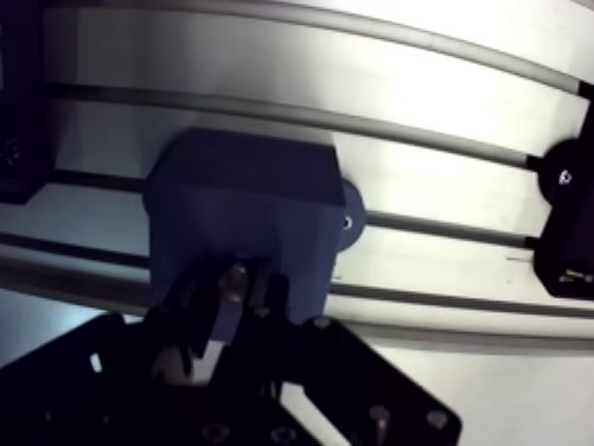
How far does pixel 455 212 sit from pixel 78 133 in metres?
0.213

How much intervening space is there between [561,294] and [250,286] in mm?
203

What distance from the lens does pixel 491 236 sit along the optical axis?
259 mm

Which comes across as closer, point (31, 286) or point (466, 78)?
point (466, 78)

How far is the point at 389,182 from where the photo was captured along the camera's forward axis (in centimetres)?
23.6

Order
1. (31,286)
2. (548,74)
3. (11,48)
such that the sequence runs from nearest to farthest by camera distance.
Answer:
1. (11,48)
2. (548,74)
3. (31,286)

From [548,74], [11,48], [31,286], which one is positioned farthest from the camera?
[31,286]

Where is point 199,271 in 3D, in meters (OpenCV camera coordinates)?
(-0.036, 0.018, 0.165)

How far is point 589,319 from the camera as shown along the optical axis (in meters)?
0.285

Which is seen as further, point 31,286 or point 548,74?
point 31,286

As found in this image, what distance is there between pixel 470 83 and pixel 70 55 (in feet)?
0.671

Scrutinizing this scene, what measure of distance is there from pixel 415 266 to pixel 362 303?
40 millimetres

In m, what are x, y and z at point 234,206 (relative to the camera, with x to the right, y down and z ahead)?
(-0.023, -0.006, 0.163)

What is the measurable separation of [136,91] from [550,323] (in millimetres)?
307

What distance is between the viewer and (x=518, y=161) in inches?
9.32

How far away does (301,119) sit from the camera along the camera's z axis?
0.226 metres

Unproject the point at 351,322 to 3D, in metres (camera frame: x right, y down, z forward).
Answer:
(0.035, 0.063, 0.284)

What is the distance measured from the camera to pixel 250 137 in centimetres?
21.9

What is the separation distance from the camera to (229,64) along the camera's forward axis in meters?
0.208

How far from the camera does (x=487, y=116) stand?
0.217 m

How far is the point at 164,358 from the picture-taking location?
114mm

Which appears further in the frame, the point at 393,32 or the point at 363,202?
the point at 363,202

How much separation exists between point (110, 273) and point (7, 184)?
89 millimetres
